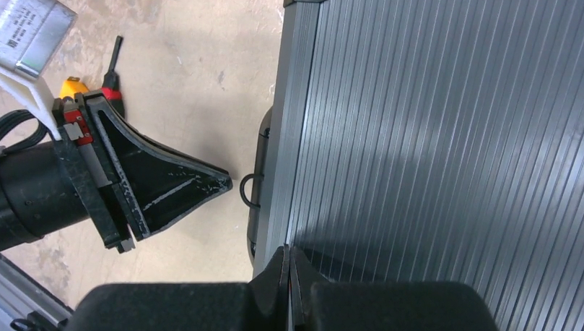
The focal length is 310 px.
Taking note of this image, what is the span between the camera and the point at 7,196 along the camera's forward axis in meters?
0.18

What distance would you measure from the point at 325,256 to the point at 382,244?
0.03 meters

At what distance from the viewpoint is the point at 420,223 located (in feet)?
0.41

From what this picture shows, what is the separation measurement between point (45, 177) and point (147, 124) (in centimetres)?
15.6

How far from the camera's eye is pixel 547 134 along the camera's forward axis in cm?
10.6

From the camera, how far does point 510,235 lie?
11.2cm

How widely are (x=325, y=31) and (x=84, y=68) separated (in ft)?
1.17

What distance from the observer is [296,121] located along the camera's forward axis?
5.69 inches

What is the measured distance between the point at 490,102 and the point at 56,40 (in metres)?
0.20

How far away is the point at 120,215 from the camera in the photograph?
21.2 cm

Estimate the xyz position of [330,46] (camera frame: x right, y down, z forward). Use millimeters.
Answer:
(16, -51, 135)

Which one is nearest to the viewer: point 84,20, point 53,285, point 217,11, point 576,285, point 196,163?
point 576,285

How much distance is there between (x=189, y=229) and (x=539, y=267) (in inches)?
11.51

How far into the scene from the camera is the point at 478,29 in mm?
112

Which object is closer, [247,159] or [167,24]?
[247,159]

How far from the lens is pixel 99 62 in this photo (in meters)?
0.36

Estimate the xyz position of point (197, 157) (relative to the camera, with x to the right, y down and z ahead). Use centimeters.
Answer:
(-9.2, -0.8, 30.6)

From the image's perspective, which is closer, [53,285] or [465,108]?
[465,108]

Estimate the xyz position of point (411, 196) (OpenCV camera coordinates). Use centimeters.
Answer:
(4.9, 1.3, 12.7)

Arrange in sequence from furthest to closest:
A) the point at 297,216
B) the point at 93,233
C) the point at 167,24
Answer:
the point at 93,233
the point at 167,24
the point at 297,216

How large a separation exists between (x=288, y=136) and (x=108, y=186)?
13.3cm

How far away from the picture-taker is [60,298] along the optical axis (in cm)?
46.8

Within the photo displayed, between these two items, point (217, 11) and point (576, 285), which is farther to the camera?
point (217, 11)
